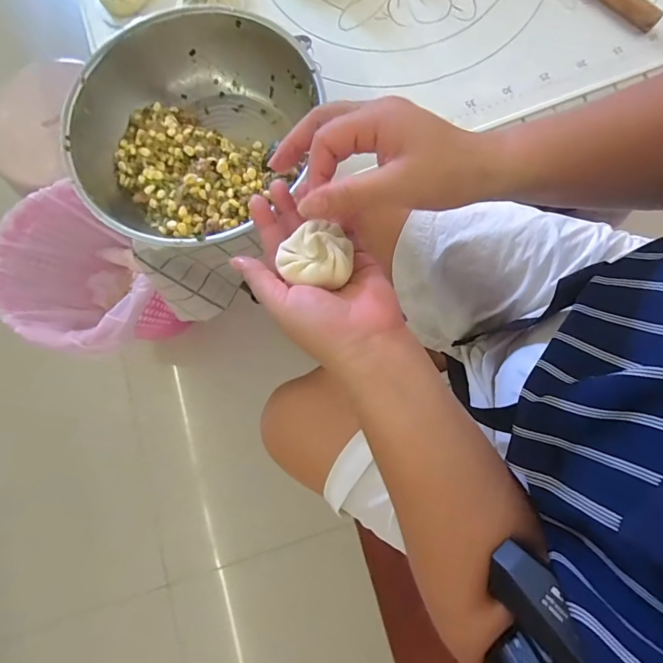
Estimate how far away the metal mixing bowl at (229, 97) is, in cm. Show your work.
Endpoints: (66, 102), (323, 102)
Real size: about 28.7 cm
Size in pixels = 323 - 66 = 257 px
Focal length: about 410 px
Distance = focal length * real size / size in pixels = 410 * 28.7 / 257 = 45.8 cm
